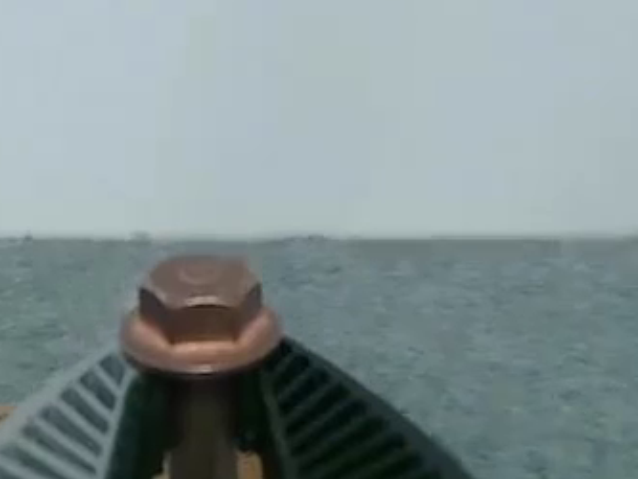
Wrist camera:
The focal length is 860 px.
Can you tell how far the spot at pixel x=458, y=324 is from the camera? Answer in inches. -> The distance from the camera to the spot at pixel x=458, y=324 is 21.4 in.
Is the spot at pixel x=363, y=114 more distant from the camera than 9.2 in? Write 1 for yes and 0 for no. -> 1
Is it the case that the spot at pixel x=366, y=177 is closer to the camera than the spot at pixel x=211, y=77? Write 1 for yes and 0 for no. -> 0
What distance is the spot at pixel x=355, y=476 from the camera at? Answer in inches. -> Looking through the camera, the spot at pixel x=355, y=476 is about 3.6 in away.
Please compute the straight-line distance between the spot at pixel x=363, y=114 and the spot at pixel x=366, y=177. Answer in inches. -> Between the spot at pixel x=363, y=114 and the spot at pixel x=366, y=177, the distance is 2.0 in.
